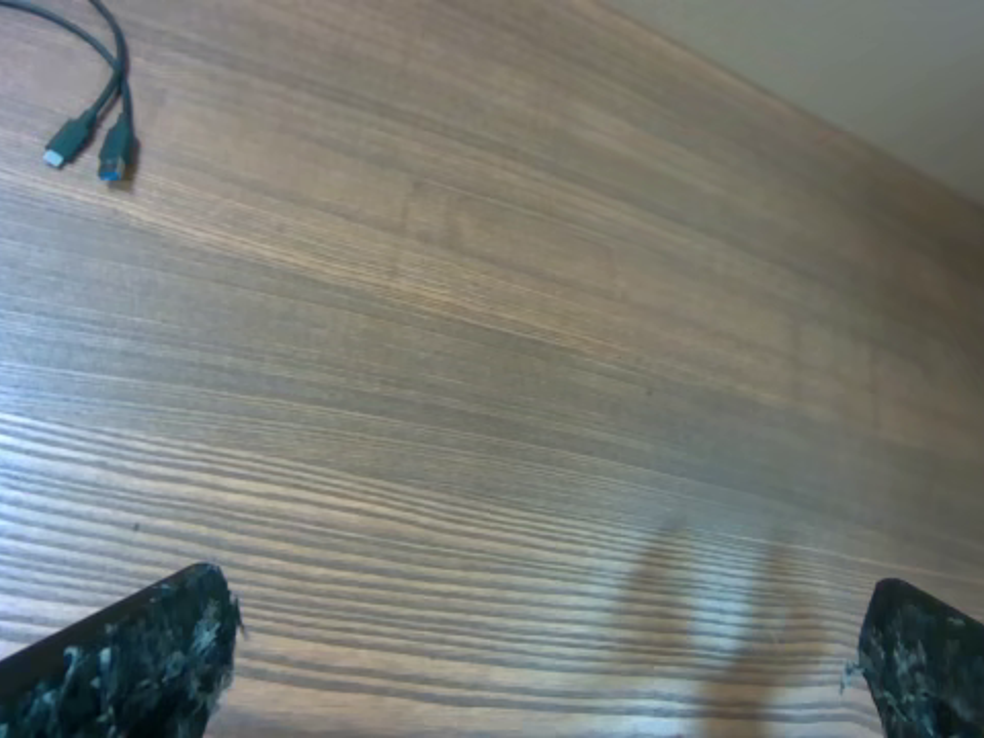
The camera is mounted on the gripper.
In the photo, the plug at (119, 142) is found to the left of the gripper.
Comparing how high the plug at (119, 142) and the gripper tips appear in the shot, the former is higher.
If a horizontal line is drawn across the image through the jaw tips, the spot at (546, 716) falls below it.
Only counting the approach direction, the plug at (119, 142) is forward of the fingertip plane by 33 cm.
